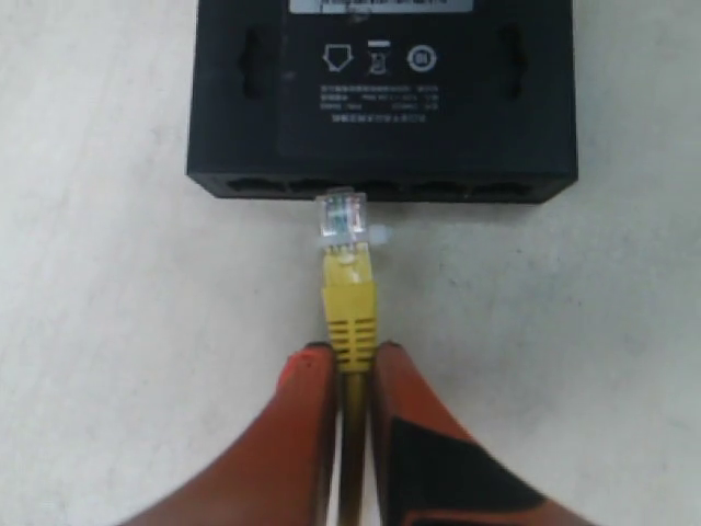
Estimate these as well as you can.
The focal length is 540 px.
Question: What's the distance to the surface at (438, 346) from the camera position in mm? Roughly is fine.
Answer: It's roughly 128 millimetres from the lens.

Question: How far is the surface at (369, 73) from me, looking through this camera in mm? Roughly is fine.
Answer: Depth: 111 millimetres.

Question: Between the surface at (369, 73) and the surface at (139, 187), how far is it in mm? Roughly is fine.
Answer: approx 65 millimetres

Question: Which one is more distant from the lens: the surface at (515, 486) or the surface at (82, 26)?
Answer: The farther one is the surface at (82, 26).

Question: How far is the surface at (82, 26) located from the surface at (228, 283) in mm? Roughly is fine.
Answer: Roughly 79 millimetres in a straight line.

